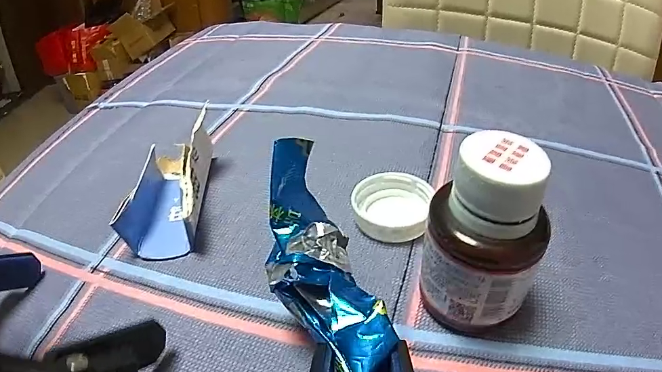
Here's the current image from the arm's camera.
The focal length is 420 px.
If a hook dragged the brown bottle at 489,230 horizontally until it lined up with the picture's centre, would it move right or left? Left
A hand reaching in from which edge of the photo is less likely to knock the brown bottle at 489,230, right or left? Left
